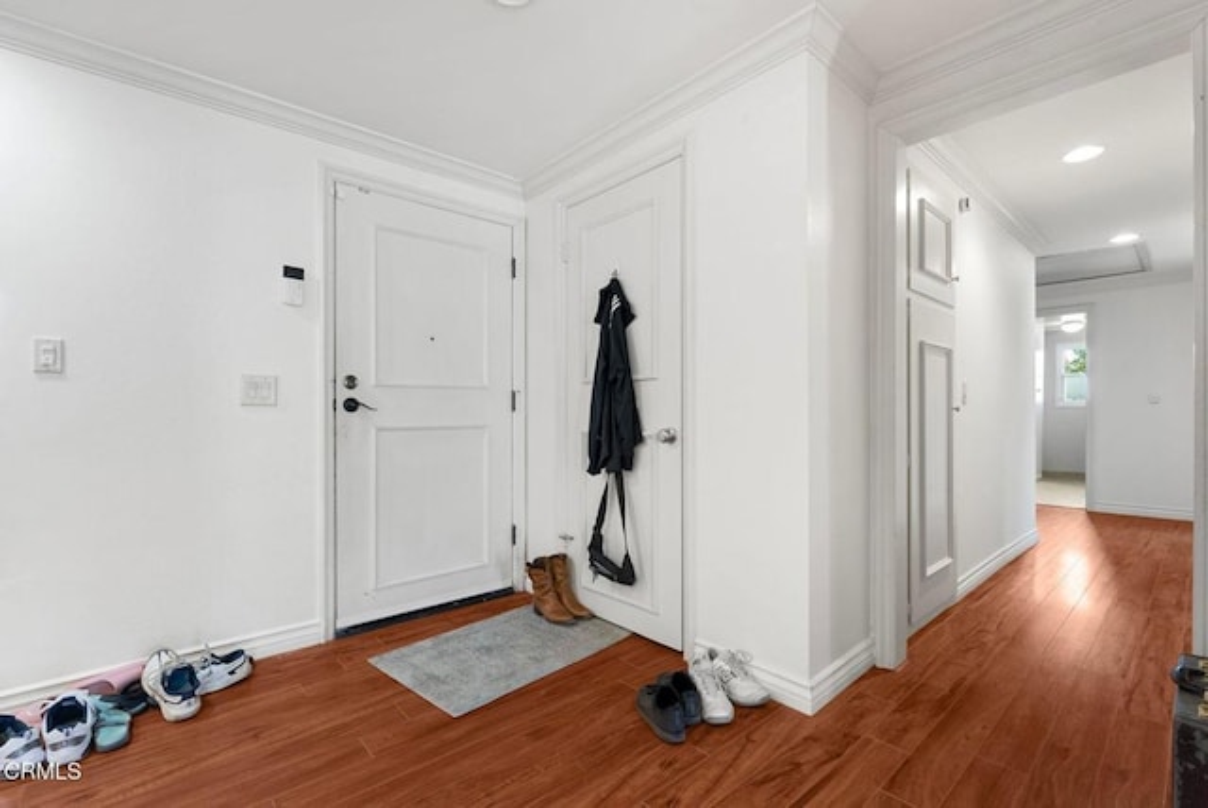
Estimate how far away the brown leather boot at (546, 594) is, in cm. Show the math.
Edges: (533, 559), (560, 624)
Real size across the view ~ 34.0 cm
Apparent size = sqrt((560 - 533)**2 + (624 - 559)**2) = 70 px
Focal length ~ 560 px
Depth = focal length * real size / apparent size = 560 * 34.0 / 70 = 272.0 cm
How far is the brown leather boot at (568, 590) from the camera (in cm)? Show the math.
Edges: (553, 554), (582, 619)
Real size across the view ~ 35.1 cm
Apparent size = sqrt((582 - 553)**2 + (619 - 554)**2) = 71 px
Depth = focal length * real size / apparent size = 560 * 35.1 / 71 = 276.8 cm
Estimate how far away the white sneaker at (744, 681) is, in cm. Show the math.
Edges: (722, 649), (755, 706)
Real size across the view ~ 22.9 cm
Apparent size = sqrt((755 - 722)**2 + (706 - 649)**2) = 66 px
Depth = focal length * real size / apparent size = 560 * 22.9 / 66 = 194.3 cm
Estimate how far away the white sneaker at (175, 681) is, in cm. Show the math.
Edges: (171, 649), (171, 722)
Real size across the view ~ 24.7 cm
Apparent size = 722 - 649 = 73 px
Depth = focal length * real size / apparent size = 560 * 24.7 / 73 = 189.5 cm
